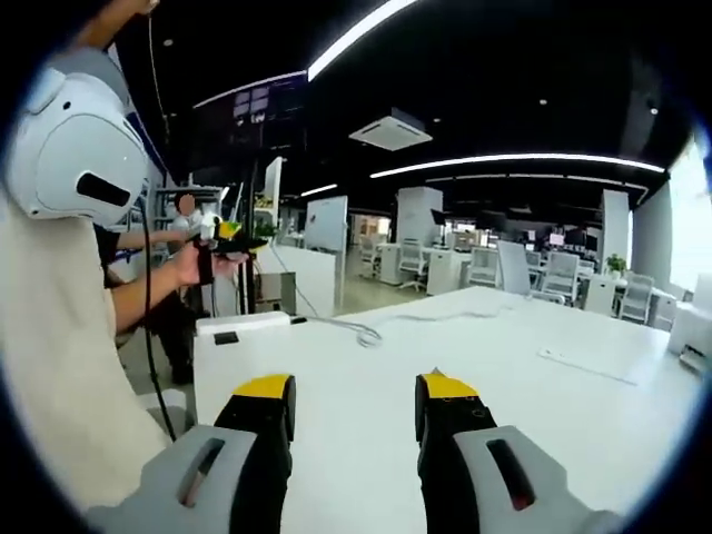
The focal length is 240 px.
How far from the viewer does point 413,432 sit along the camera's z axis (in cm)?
21.8

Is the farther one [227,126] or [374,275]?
[374,275]

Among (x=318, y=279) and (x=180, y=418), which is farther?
(x=318, y=279)

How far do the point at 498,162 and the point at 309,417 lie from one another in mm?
5316

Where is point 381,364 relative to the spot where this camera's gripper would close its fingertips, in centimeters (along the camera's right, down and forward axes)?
(3.3, 10.5, 24.8)

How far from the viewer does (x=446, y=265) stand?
136.64 inches

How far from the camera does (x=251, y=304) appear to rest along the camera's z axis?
986 millimetres

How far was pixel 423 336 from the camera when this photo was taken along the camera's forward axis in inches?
19.39

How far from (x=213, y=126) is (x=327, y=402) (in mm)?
1092

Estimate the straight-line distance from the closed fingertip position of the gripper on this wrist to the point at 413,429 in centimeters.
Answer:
17.1

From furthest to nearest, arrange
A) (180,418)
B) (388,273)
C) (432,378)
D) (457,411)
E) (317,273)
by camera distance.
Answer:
(388,273) → (317,273) → (180,418) → (432,378) → (457,411)

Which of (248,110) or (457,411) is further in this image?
(248,110)

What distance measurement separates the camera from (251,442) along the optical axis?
0.052 m

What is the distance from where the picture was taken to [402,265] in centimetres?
414.9

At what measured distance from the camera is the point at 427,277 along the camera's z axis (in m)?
3.886

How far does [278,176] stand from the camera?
315.9 cm

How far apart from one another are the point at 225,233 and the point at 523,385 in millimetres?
581

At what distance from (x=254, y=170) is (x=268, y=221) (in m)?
2.446

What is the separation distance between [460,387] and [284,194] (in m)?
5.477

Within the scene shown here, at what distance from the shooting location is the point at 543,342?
41.8cm

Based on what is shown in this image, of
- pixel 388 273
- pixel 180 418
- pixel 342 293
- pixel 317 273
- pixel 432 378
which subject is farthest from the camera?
pixel 388 273

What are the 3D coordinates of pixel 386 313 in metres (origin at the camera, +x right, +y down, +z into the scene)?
(0.088, 0.120, 0.644)

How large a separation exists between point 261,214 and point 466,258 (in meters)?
3.318

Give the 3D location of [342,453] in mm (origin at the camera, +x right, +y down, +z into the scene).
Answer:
(-13, 188, 186)

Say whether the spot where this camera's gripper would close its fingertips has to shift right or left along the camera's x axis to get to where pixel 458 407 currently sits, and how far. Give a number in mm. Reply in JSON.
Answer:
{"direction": "right", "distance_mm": 29}

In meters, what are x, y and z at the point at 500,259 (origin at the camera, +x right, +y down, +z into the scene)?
(0.838, -0.061, 1.172)

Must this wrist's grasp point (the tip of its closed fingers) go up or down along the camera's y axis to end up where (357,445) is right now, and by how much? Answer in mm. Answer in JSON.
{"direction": "down", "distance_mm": 131}
